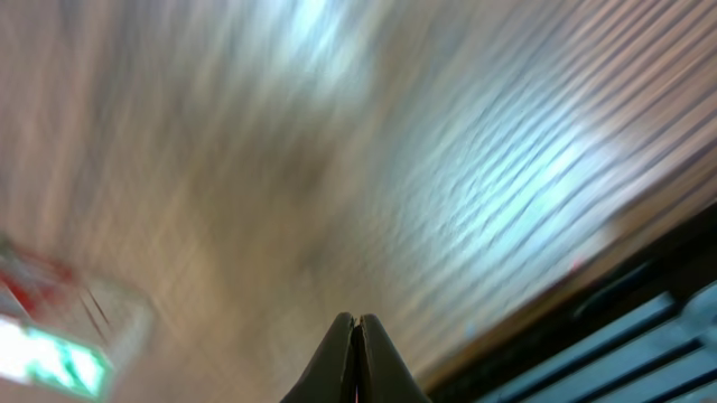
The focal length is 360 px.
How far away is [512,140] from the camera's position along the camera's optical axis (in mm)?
123

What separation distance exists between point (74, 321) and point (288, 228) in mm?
123

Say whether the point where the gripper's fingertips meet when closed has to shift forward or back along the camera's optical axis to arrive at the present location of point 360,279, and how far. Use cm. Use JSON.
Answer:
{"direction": "forward", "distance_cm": 5.8}

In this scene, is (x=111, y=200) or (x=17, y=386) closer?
(x=111, y=200)

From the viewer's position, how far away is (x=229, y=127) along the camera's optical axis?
0.418 feet

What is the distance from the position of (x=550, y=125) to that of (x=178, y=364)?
19.9 centimetres

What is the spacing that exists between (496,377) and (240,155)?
15.5 centimetres

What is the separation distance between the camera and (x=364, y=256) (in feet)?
0.484

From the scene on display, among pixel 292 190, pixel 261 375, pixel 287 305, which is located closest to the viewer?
pixel 292 190

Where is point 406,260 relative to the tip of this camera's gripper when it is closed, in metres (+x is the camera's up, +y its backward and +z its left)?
(0.010, -0.052, -0.021)

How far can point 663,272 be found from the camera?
12.4 centimetres

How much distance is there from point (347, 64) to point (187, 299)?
4.91 inches

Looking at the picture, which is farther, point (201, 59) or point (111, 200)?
point (111, 200)

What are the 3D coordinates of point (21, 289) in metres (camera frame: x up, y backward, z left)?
(-0.042, -0.167, 0.155)

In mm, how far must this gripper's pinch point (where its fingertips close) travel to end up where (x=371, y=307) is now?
66

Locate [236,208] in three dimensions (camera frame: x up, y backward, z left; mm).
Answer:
(-3, -141, 46)

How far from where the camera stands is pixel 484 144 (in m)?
0.124

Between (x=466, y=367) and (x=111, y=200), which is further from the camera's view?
(x=466, y=367)

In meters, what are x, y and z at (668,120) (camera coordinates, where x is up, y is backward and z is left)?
(0.026, -0.117, -0.102)

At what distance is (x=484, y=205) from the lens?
134mm

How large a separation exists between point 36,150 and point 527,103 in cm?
17.8

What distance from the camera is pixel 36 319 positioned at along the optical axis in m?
0.176

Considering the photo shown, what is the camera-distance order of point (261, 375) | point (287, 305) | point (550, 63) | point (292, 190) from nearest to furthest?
point (550, 63)
point (292, 190)
point (287, 305)
point (261, 375)

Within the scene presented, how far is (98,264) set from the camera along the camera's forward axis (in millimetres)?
158

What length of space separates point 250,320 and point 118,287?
0.061 meters

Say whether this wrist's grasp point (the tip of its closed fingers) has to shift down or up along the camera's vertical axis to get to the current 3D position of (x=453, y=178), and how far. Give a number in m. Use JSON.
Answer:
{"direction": "up", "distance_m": 0.042}

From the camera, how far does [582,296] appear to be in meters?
0.148
